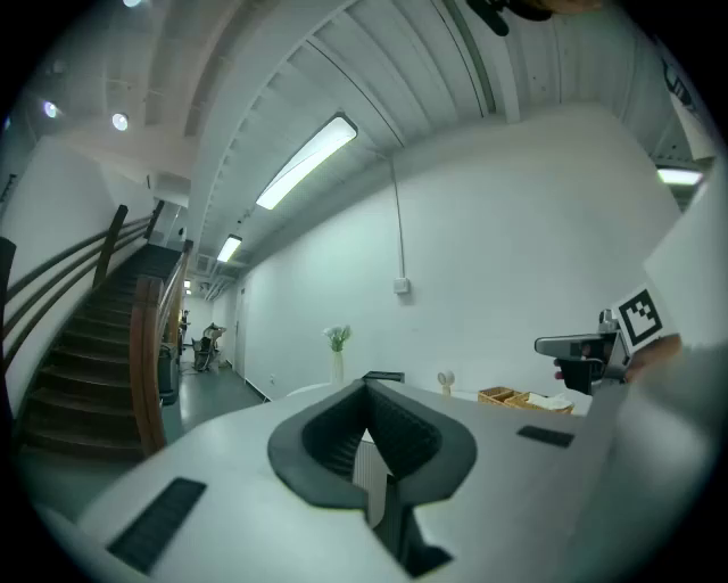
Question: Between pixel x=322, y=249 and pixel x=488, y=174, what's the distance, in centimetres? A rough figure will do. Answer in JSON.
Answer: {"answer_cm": 151}

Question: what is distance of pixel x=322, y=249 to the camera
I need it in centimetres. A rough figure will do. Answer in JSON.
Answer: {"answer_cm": 168}

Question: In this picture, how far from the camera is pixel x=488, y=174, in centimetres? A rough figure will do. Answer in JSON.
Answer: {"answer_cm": 79}

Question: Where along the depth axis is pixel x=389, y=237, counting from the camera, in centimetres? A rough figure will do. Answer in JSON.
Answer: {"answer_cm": 118}

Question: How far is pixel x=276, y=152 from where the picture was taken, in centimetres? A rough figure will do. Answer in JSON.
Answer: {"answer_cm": 126}

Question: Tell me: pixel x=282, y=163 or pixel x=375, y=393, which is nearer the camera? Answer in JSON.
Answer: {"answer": "pixel x=375, y=393"}

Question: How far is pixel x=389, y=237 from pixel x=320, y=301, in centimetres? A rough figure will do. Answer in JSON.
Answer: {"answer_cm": 84}

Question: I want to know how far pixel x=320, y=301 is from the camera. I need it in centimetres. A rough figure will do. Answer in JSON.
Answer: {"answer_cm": 156}

